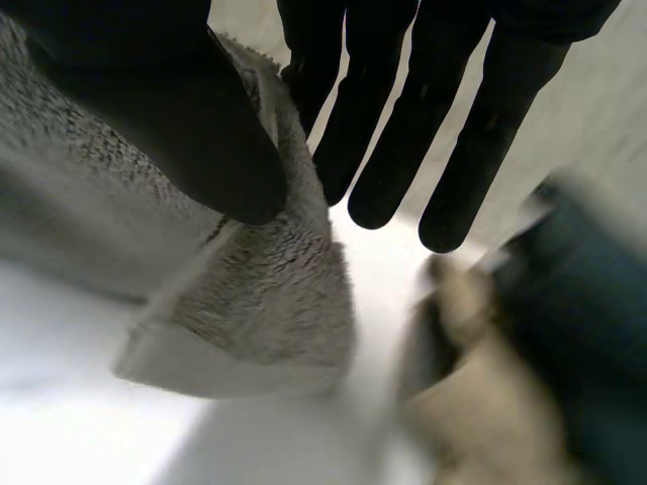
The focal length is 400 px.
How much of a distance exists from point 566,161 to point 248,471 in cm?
56.3

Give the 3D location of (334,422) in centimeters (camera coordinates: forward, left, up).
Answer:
(22.5, -0.8, -10.4)

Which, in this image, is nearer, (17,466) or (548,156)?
(17,466)

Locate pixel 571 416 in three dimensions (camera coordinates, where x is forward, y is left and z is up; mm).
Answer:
(170, -109, -77)

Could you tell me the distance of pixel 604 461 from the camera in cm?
15.7

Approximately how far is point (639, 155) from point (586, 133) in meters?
0.072

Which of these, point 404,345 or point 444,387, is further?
point 404,345

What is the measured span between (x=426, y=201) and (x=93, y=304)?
489mm

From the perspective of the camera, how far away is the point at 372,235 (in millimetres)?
502

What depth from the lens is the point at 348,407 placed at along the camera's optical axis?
23.9 centimetres

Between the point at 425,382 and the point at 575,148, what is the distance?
1.504 feet

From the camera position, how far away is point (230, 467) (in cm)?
18.3

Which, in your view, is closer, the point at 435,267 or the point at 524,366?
the point at 524,366

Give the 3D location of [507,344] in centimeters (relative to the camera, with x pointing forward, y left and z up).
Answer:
(20.3, -9.6, -5.4)

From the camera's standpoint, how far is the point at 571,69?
19.97 inches

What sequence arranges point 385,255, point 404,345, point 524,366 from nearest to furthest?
point 524,366
point 404,345
point 385,255

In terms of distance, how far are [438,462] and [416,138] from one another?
0.159 meters

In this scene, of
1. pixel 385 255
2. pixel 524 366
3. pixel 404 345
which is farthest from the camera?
pixel 385 255

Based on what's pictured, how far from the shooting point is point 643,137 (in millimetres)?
514

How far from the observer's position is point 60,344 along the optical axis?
0.683ft

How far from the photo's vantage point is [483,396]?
0.591 feet

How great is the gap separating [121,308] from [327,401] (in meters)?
0.138

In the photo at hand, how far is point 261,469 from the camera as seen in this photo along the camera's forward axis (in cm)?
18.7
